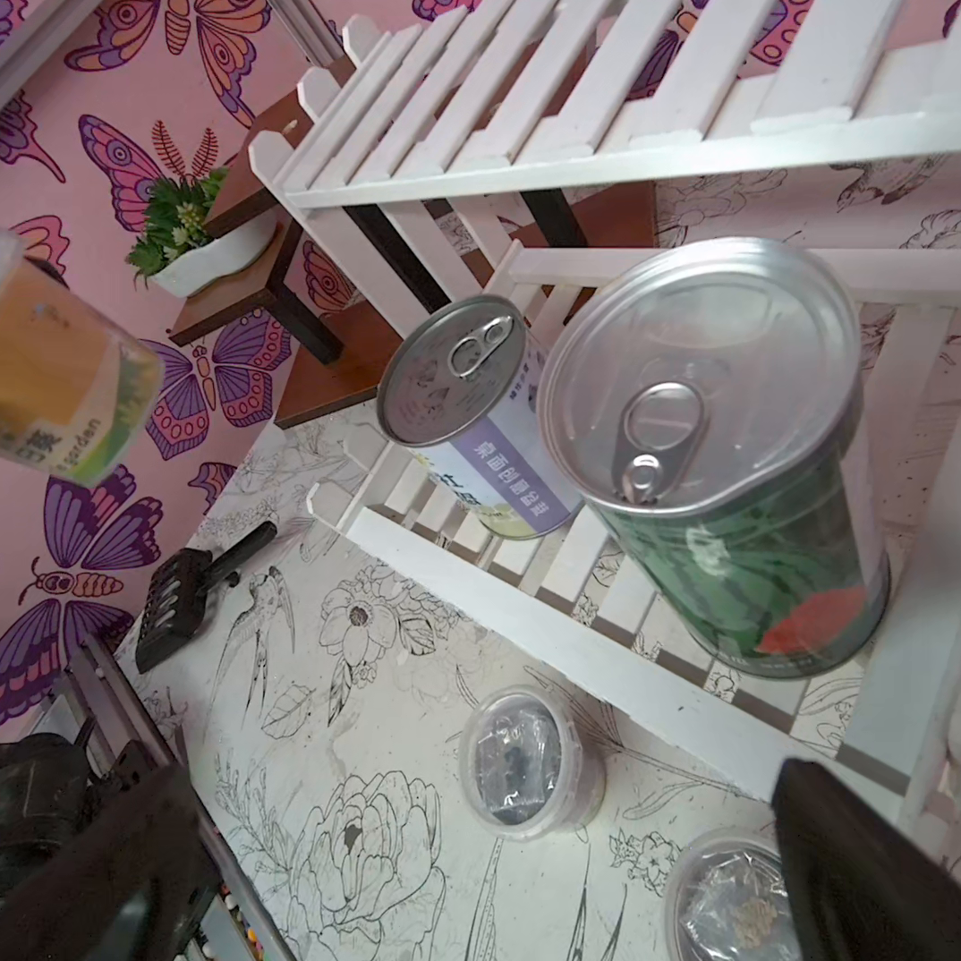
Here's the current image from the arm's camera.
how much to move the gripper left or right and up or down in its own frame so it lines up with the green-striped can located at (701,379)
5.0 centimetres right, 3.9 centimetres up
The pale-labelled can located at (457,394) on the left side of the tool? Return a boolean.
True
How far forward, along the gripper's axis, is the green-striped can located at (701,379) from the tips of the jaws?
About 7.3 centimetres
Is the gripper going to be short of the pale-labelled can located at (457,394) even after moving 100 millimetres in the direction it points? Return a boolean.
True
